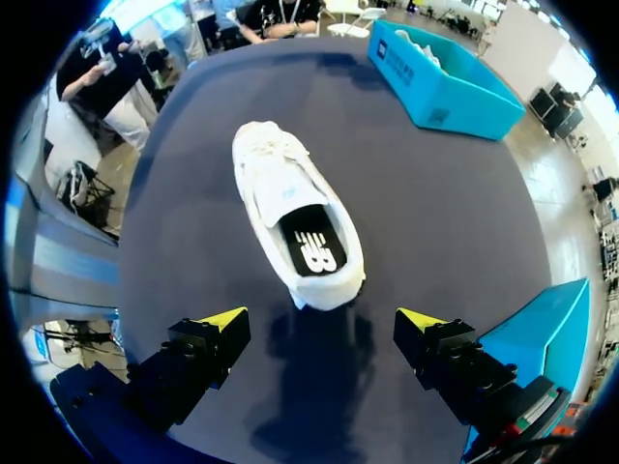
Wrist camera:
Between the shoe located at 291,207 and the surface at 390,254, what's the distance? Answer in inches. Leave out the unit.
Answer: 6.3
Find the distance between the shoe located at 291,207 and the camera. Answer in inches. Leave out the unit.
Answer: 6.7
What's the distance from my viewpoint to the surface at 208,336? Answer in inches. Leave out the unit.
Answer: 2.6
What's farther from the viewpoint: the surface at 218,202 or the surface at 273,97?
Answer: surface at 273,97
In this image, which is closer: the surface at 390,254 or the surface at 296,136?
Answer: surface at 390,254
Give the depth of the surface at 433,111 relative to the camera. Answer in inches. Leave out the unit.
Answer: 11.4
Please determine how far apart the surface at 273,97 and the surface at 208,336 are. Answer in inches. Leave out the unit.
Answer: 17.9
